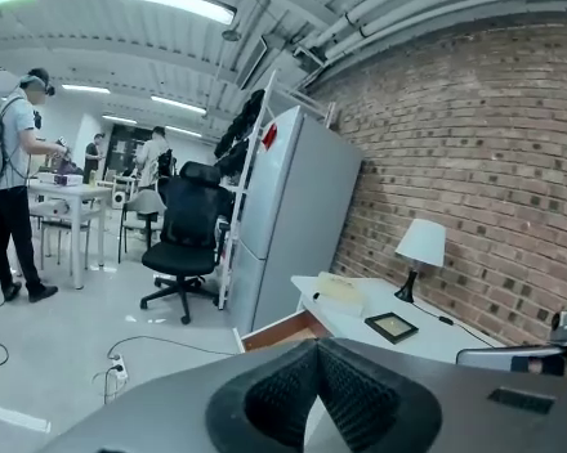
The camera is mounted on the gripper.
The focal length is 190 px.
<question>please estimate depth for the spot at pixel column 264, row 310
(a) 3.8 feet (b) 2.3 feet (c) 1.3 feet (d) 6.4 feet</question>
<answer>(a) 3.8 feet</answer>
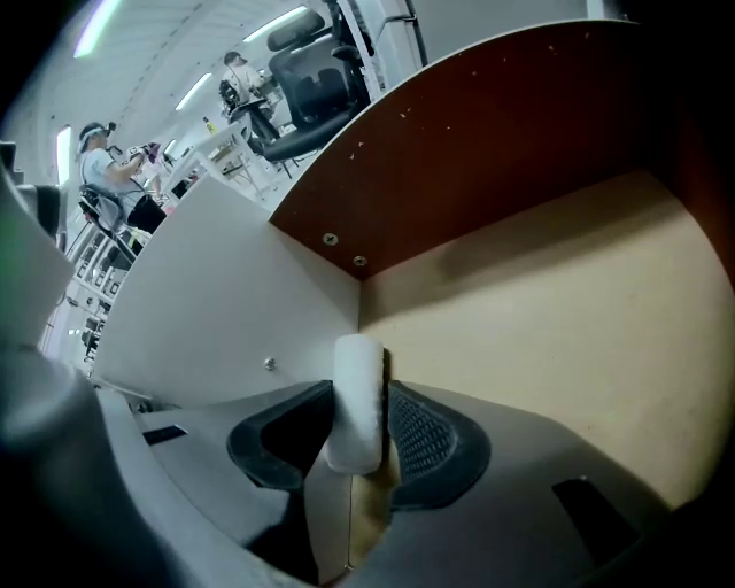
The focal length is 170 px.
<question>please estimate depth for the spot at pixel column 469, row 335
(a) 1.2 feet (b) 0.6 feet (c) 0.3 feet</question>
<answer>(c) 0.3 feet</answer>
